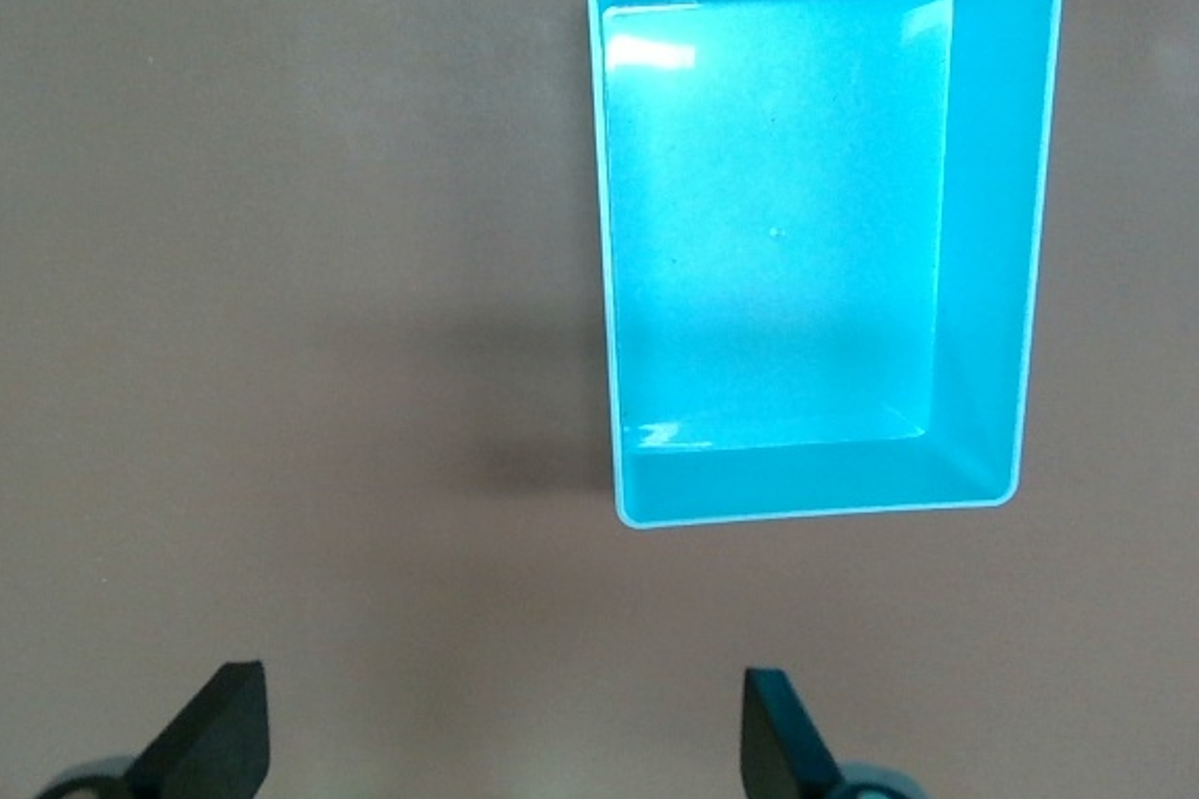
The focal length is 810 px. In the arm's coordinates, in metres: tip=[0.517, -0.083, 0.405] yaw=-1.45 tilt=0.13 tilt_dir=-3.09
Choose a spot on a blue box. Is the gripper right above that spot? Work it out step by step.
Blue box: at (990, 203)
Going straight down, the gripper lands at: (548, 340)
Error right in the image: about 0.266 m
Error up in the image: about 0.089 m
Image right, in the arm's axes = (cos(yaw), sin(yaw)) = (cos(-1.45), sin(-1.45)) = (0.121, -0.993)
Image up, in the arm's axes = (-sin(yaw), cos(yaw)) = (0.993, 0.121)
Move = error right * image right + error up * image up = 0.266 * (0.121, -0.993) + 0.089 * (0.993, 0.121) = (0.121, -0.253) m
Target = tip + move = (0.517, -0.083) + (0.121, -0.253) = (0.638, -0.336) m
Distance to move = sqrt(0.121^2 + (-0.253)^2) = 0.280 m
Lined up (within 0.02 m)? 0.280 >= 0.02, so no
